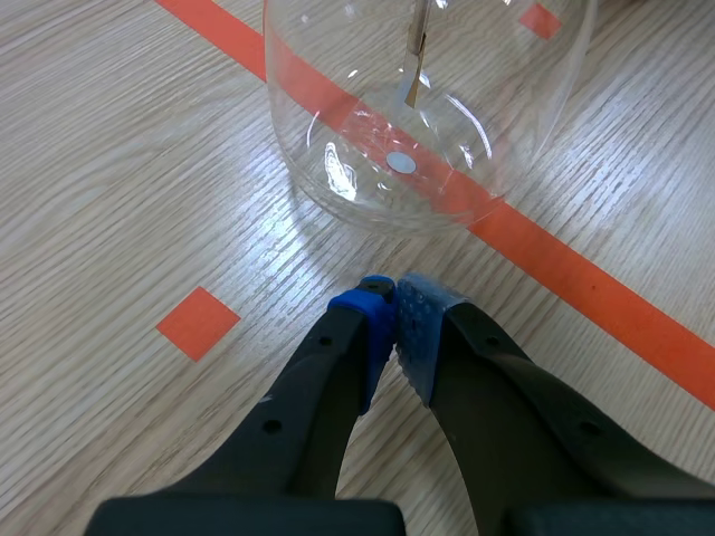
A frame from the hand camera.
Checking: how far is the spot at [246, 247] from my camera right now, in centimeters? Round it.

The camera is 16 centimeters from the spot at [246, 247].

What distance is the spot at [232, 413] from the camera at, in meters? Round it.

Depth: 0.13 meters.

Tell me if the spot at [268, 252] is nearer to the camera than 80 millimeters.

No.

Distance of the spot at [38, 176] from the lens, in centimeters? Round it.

17 centimeters, roughly.

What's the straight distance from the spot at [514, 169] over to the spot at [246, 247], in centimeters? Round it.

Roughly 11 centimeters.

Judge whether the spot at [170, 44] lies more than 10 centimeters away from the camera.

Yes.

